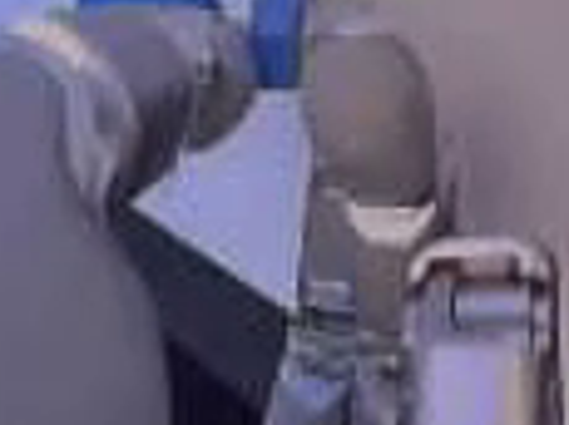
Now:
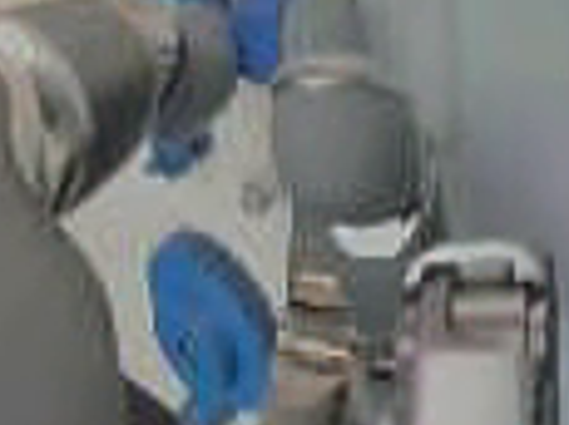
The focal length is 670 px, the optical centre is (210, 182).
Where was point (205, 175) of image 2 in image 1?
out of view
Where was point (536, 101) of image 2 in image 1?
out of view
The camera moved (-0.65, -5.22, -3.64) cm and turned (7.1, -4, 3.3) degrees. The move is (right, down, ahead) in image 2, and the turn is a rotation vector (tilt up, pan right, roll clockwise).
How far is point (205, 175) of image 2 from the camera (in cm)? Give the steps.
In image 1: out of view, so can't triangulate
Depth ≈ 21.8 cm
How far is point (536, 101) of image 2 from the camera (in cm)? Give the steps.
In image 1: out of view, so can't triangulate
Depth ≈ 12.4 cm
